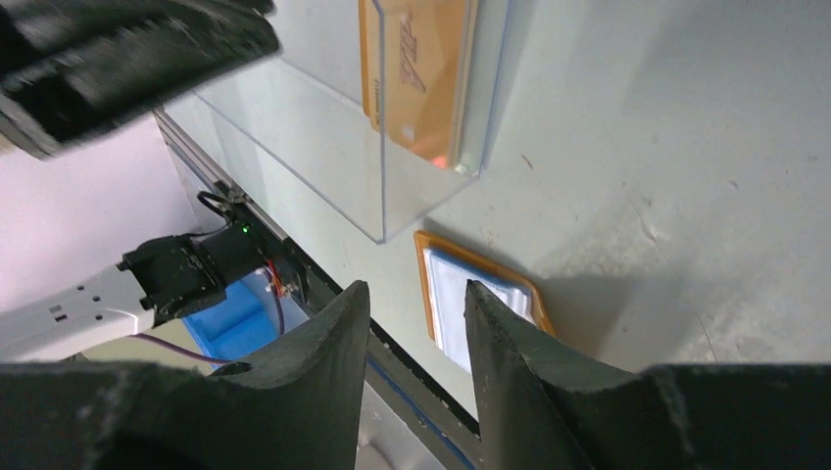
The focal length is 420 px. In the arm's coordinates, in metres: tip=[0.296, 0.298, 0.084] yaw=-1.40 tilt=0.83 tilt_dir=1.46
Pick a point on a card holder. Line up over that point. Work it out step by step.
Card holder: at (450, 302)
Spot straight below the gripper: (533, 206)
Gap right in the image ~ -0.039 m
Gap up in the image ~ -0.089 m
Image right, in the arm's axes = (cos(yaw), sin(yaw)) = (cos(-1.40), sin(-1.40)) = (0.170, -0.985)
Image up, in the arm's axes = (-sin(yaw), cos(yaw)) = (0.985, 0.170)
Move = gap right * image right + gap up * image up = -0.039 * (0.170, -0.985) + (-0.089) * (0.985, 0.170) = (-0.094, 0.023) m
New position = tip + move = (0.296, 0.298) + (-0.094, 0.023) = (0.202, 0.321) m
Distance to move = sqrt((-0.094)**2 + 0.023**2) = 0.097 m
Lined up to begin with (within 0.02 m)? 0.097 >= 0.02, so no
